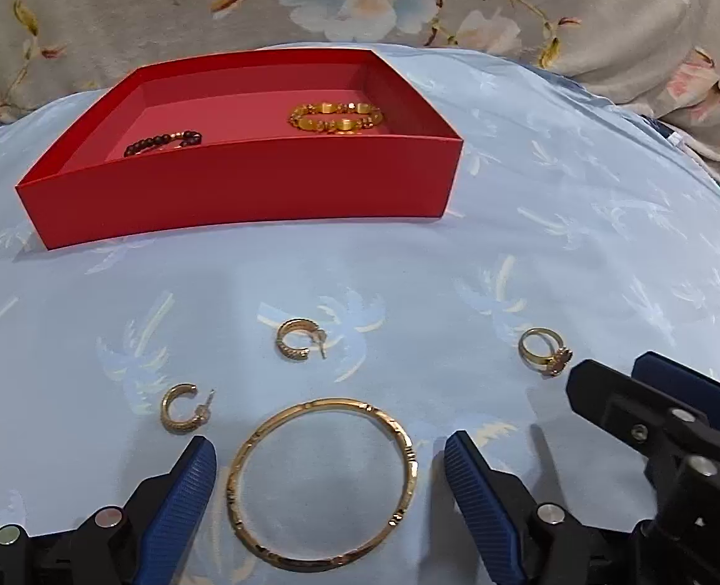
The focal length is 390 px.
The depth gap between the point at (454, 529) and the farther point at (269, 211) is 9.0cm.
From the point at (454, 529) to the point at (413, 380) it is 5.7cm.
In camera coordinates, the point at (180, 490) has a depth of 7.9cm.
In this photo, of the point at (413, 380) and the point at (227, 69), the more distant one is the point at (227, 69).
